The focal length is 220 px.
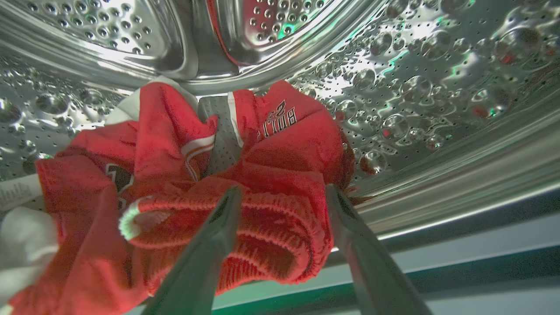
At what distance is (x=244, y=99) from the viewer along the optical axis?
251 millimetres

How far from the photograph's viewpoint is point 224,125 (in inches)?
9.43

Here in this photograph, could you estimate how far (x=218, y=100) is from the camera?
0.26m

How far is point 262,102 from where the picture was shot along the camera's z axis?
0.25 m
